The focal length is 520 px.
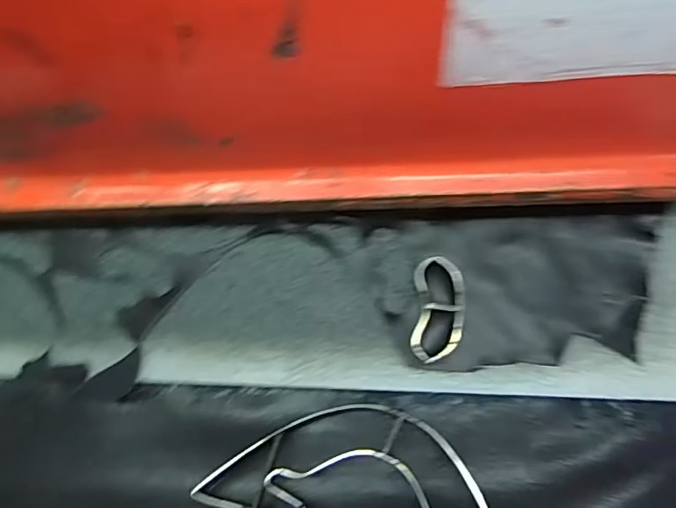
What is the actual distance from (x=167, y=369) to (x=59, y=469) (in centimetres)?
14.8

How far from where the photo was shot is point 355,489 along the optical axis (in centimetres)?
42.0

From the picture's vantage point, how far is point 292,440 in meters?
0.444

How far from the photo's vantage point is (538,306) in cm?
41.7

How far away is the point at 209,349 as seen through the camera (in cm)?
43.6

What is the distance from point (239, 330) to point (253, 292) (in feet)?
0.112

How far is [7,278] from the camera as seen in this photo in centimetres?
46.8

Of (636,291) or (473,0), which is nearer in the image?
(473,0)

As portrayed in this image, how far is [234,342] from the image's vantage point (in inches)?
17.20

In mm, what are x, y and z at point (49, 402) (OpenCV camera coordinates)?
(-270, 140, 474)

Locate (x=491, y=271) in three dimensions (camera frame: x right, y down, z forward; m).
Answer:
(0.124, 0.016, 0.424)

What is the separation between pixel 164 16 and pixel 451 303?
0.876ft

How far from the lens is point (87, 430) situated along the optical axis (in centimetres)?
46.3

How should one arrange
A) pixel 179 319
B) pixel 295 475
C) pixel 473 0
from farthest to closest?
pixel 179 319
pixel 295 475
pixel 473 0

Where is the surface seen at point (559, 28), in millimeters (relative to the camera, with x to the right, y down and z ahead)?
(97, -98, 240)

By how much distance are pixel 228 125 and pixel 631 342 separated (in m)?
0.338

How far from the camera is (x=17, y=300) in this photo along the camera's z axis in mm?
463

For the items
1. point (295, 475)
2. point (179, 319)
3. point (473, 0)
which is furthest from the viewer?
point (179, 319)

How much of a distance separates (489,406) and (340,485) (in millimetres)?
142

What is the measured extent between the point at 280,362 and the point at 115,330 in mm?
147

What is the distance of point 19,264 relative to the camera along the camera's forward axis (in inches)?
18.60
